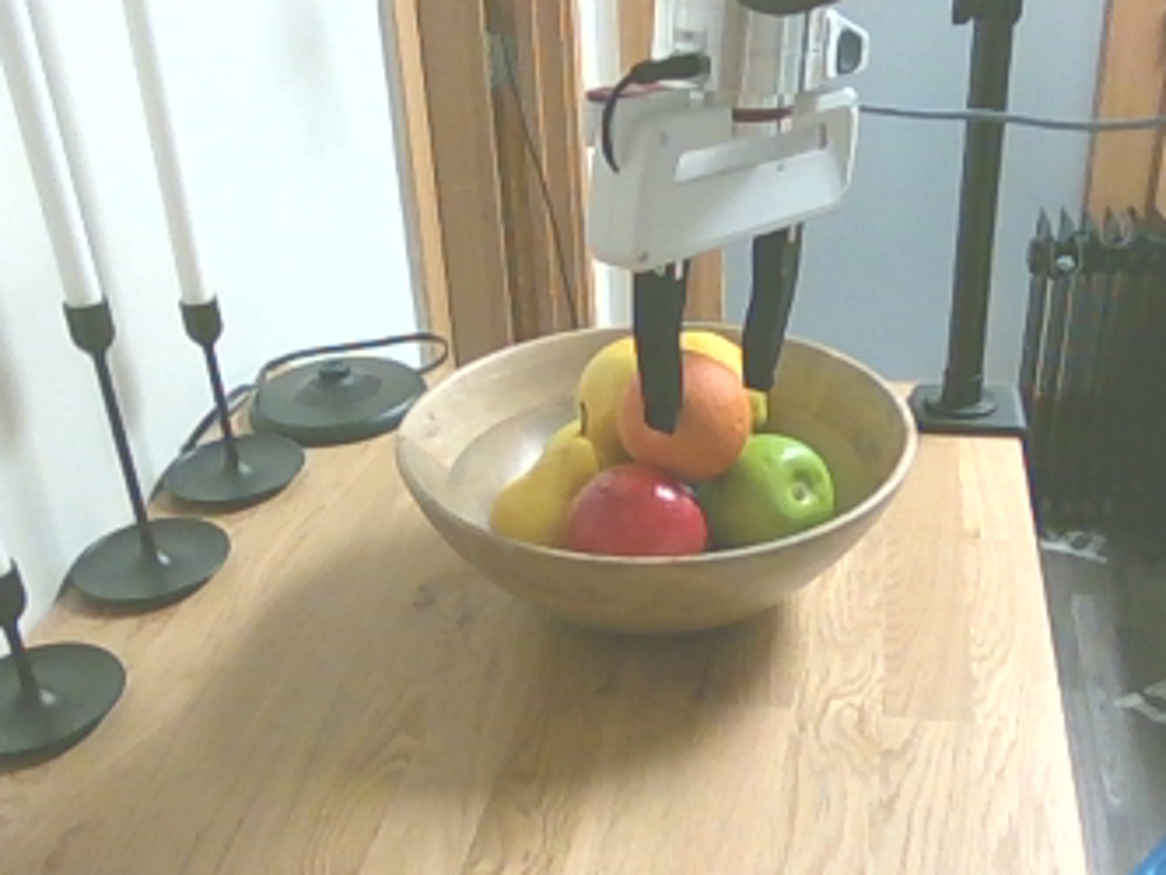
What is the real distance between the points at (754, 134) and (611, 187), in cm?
10.1
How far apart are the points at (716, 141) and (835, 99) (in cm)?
9.2
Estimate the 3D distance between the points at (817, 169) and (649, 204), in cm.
15.1
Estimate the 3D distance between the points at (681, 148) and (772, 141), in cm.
8.0
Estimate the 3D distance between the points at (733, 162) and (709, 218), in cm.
3.3
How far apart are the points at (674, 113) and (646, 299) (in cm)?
10.1
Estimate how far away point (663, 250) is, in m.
0.68
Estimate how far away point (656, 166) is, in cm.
65.4
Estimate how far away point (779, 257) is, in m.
0.78
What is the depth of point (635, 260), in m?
0.67
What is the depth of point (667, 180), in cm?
66.4
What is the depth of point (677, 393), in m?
0.74
